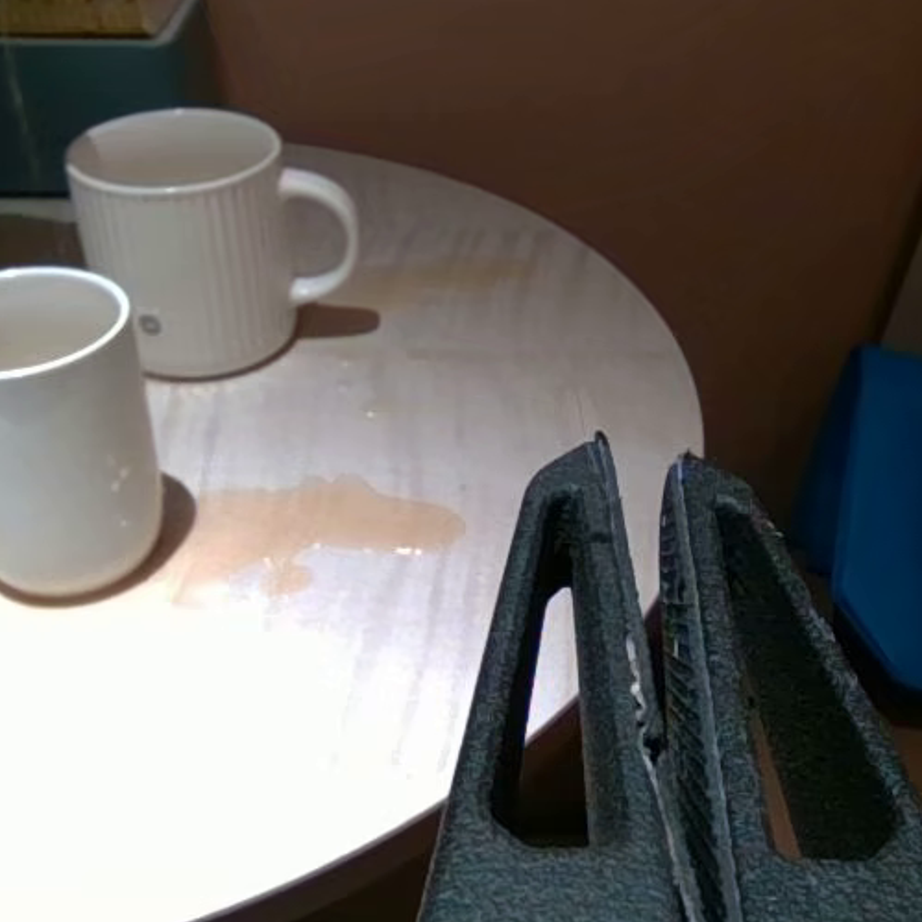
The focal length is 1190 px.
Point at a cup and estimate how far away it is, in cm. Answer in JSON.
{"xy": [196, 217], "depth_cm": 50.9}
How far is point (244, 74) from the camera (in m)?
0.780
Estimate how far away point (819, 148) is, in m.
0.847
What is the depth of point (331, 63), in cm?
78.0
